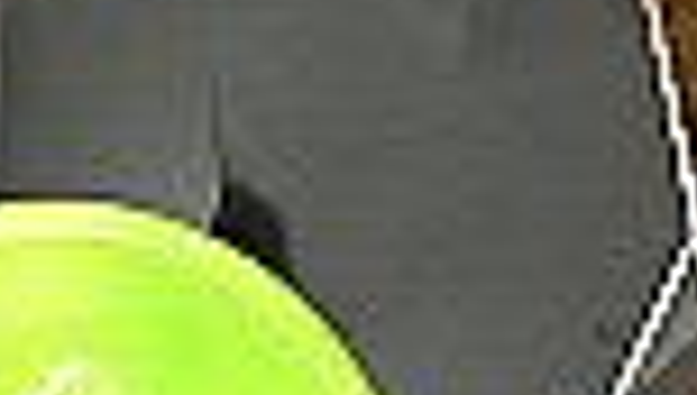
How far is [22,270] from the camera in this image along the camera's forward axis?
136 millimetres

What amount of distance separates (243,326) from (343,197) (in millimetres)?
285

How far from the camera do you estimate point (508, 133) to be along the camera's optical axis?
1.353 ft

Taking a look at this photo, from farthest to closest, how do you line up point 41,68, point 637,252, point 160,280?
1. point 41,68
2. point 637,252
3. point 160,280

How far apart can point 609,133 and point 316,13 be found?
0.529 ft

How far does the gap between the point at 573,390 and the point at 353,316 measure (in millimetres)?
107

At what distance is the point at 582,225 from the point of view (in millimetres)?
393

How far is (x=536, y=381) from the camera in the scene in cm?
38.4

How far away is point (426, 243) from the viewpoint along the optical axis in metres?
0.413

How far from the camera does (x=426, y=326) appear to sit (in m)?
0.406

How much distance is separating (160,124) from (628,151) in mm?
271

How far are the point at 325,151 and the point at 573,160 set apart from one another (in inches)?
4.79

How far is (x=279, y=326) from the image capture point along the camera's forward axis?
0.469ft

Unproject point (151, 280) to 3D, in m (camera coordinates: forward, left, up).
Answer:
(0.142, 0.034, -0.014)

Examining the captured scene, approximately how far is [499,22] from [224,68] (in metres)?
0.148

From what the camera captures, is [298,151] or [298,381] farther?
[298,151]

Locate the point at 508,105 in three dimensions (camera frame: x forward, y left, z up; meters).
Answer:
(0.414, -0.077, 0.045)

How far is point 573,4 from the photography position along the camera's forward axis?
1.343 ft

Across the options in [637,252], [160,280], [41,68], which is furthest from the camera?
[41,68]

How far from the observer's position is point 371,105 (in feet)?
1.417

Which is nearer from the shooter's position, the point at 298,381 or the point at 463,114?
the point at 298,381

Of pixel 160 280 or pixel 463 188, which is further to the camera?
pixel 463 188

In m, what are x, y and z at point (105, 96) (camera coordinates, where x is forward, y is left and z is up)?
(0.528, 0.158, 0.066)
